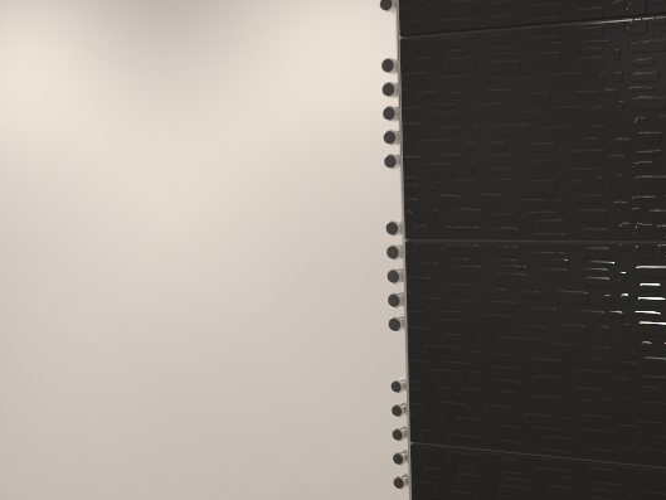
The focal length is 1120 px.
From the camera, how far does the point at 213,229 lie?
309 cm

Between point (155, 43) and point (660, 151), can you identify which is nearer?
point (660, 151)

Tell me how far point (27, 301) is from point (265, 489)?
96 cm

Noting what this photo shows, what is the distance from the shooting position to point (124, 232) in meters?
3.23

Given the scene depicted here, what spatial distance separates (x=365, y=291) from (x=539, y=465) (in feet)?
4.71

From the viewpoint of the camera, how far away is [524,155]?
1.46 metres

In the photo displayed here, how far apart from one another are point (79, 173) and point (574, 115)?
214 cm

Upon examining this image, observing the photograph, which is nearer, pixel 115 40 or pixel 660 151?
pixel 660 151

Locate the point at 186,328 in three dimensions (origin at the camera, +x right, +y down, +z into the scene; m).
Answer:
(-0.41, 0.22, 3.16)

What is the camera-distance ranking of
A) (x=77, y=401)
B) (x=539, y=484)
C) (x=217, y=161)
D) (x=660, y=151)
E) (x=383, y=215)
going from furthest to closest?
1. (x=77, y=401)
2. (x=217, y=161)
3. (x=383, y=215)
4. (x=539, y=484)
5. (x=660, y=151)

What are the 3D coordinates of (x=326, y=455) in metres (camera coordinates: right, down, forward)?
(-0.02, 0.54, 2.99)

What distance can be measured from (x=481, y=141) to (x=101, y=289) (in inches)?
79.4

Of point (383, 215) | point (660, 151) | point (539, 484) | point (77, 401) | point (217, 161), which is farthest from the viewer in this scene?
point (77, 401)

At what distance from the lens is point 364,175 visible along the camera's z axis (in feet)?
9.44

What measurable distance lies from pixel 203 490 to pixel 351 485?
1.53ft

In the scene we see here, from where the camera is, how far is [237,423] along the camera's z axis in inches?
122

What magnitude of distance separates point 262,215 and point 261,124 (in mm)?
249

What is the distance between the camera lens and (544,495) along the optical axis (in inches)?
58.6

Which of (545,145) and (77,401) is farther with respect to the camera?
(77,401)

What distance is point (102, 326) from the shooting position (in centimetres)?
329

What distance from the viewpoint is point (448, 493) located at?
1547 mm

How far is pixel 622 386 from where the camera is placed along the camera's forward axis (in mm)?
1430

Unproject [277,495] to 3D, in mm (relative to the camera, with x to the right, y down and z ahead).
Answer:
(-151, 659, 3065)
